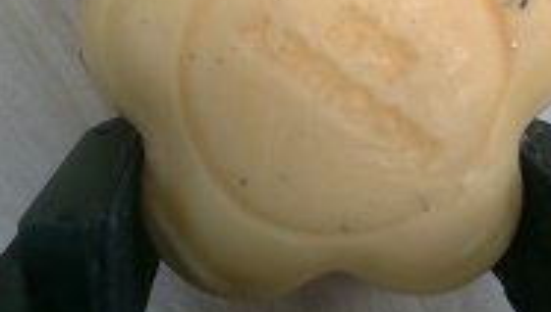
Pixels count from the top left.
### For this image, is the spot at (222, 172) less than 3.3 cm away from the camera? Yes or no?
No

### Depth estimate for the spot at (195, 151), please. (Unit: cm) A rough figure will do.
About 7 cm

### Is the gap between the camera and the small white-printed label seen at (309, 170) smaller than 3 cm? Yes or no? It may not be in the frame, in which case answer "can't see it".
can't see it

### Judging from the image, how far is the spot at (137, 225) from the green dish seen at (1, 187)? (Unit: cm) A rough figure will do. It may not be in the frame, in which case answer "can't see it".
can't see it

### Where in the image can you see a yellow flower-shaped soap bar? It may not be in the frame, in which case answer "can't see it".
(331, 54)

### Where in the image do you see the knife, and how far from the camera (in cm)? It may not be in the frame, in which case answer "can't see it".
can't see it

